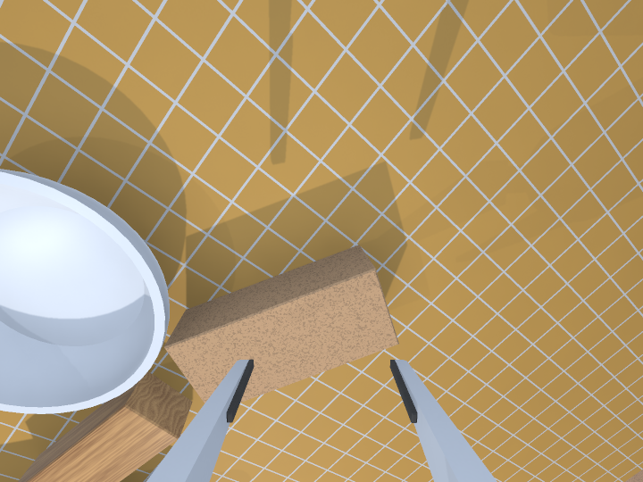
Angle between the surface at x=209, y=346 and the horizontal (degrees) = 0
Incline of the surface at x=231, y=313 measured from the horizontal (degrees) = 90
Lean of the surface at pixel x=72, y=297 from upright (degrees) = 90
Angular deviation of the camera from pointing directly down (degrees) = 21
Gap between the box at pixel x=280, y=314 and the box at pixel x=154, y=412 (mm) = 36
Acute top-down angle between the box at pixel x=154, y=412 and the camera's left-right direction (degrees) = 38
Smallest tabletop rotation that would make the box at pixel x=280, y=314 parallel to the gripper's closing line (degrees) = 20
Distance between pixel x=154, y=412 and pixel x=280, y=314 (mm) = 109
